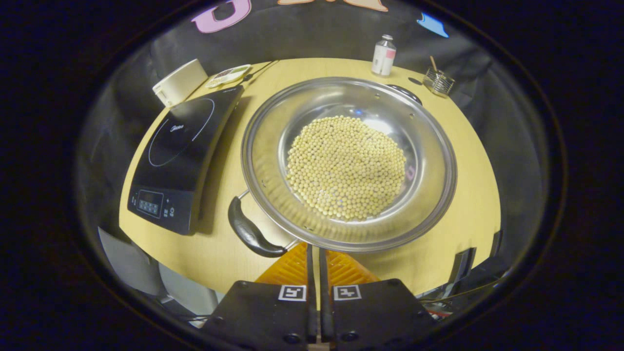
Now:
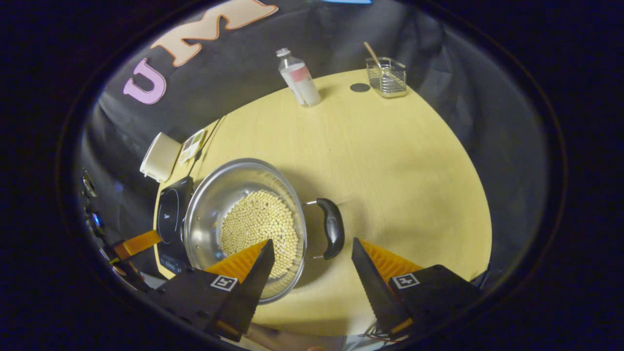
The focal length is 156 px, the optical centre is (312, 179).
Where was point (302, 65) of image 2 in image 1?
[394, 50]
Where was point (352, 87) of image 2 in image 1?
[409, 78]
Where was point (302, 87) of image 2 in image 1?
[387, 62]
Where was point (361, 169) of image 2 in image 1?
hidden
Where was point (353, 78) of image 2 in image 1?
[409, 74]
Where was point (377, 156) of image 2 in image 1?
hidden
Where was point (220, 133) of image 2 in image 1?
[276, 69]
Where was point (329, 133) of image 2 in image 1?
hidden
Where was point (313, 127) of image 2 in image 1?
hidden
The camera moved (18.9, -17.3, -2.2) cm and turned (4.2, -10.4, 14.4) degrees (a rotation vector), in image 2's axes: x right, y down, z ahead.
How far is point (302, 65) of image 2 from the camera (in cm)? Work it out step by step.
Match in image 1: (394, 50)
Lens distortion: too large to triangulate
Estimated depth ≈ 25.2 cm
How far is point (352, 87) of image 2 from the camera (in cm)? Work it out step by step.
Match in image 1: (409, 78)
Lens distortion: too large to triangulate
Estimated depth ≈ 35.9 cm
